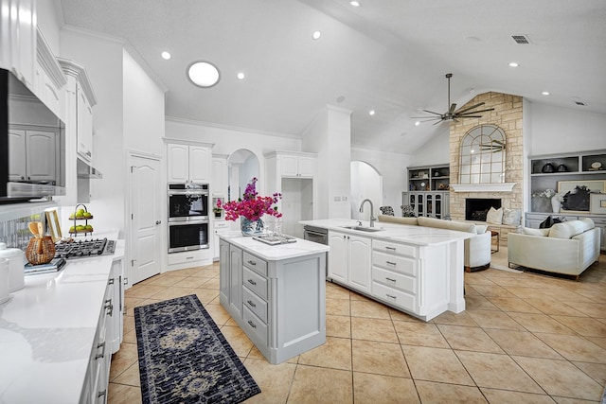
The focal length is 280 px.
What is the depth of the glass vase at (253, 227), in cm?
294.3
